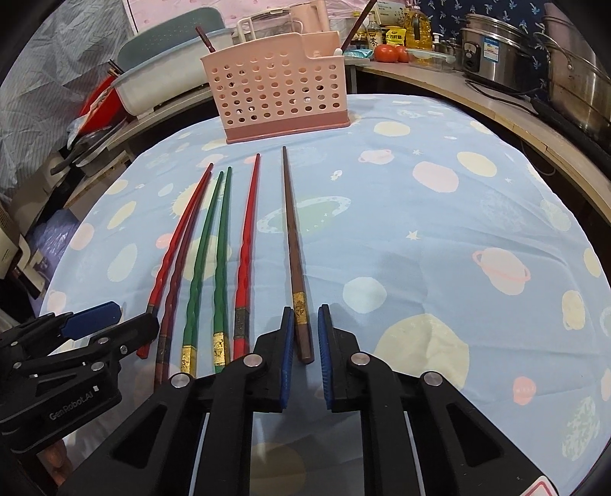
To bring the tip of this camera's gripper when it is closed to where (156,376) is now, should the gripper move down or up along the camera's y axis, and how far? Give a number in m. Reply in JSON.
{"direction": "down", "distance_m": 0.037}

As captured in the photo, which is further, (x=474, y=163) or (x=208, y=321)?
(x=474, y=163)

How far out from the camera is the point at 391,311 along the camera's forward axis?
12.2 centimetres

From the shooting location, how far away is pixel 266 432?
0.295 feet

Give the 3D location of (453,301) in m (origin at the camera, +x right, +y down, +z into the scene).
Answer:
(0.085, 0.026, 0.118)

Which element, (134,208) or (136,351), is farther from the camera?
(134,208)

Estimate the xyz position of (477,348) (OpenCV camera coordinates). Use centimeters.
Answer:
(9.3, 5.0, 9.7)

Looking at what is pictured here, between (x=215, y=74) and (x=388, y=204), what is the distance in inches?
10.91

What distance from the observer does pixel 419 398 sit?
2.38 inches

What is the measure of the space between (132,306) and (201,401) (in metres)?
0.137

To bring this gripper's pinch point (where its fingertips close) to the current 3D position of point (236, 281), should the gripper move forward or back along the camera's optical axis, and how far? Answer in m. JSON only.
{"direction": "forward", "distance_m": 0.022}

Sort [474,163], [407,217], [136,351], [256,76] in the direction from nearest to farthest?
[136,351]
[407,217]
[474,163]
[256,76]

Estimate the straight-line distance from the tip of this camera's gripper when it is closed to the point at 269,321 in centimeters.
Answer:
2.3

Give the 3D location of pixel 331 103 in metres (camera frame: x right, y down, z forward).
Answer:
(0.032, -0.204, 0.267)

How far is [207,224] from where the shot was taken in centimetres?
18.9

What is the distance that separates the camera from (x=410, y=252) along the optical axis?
0.474 ft

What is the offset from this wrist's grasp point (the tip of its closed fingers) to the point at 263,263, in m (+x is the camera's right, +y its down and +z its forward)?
(-0.031, -0.032, 0.028)

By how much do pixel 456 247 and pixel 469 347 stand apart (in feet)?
0.232

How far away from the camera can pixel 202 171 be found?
0.266 meters

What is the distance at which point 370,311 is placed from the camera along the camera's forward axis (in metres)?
0.124

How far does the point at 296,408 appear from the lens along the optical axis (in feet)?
0.318

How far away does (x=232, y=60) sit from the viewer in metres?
0.211

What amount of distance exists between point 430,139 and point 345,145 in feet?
0.372

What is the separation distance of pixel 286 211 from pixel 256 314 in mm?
88

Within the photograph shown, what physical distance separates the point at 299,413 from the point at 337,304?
63 mm

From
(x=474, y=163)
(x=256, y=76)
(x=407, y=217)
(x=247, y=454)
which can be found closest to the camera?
(x=247, y=454)

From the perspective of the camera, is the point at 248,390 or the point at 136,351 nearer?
the point at 248,390
